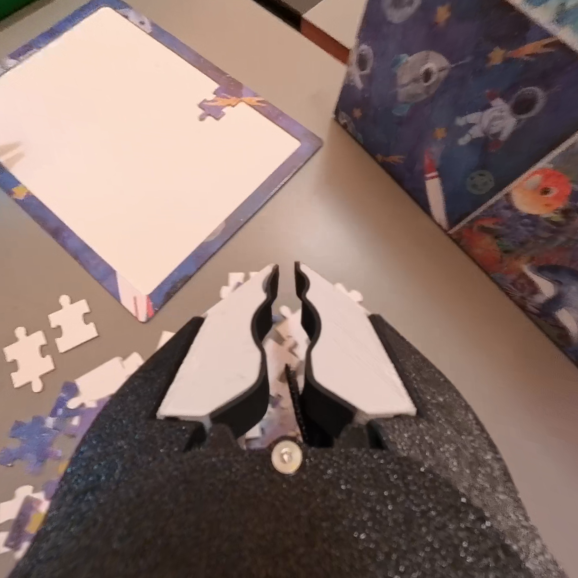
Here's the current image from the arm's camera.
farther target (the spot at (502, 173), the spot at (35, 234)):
spot at (35, 234)
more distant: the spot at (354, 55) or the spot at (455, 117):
spot at (354, 55)
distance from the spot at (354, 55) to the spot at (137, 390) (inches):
10
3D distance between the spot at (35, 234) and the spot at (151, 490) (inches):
10
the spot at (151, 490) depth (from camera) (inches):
2
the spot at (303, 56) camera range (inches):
10
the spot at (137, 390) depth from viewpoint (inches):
3
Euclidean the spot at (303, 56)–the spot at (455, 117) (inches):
7
